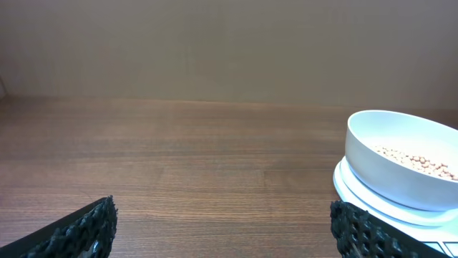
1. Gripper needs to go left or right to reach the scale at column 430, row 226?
right
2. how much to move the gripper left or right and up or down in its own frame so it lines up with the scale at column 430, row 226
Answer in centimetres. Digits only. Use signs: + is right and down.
23.4, 14.7
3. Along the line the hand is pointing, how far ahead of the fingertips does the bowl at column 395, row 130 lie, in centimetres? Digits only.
25.5
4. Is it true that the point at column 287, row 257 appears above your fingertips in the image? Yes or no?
No.
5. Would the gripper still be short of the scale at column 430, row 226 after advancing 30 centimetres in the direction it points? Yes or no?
No.
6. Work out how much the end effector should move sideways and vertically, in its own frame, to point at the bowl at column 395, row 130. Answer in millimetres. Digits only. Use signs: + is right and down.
260, 88
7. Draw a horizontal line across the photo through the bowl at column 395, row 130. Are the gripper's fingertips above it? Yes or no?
No.
